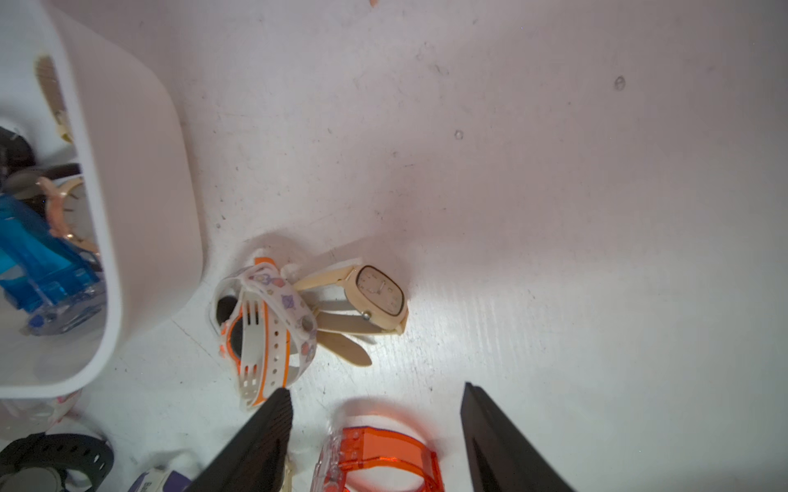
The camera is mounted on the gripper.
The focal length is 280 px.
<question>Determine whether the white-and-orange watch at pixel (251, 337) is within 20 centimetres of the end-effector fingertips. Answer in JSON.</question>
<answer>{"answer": true}</answer>
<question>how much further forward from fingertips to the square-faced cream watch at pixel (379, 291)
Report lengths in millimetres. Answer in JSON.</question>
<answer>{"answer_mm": 55}</answer>
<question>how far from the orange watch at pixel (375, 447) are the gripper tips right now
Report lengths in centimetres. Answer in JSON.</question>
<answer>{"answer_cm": 8.4}</answer>
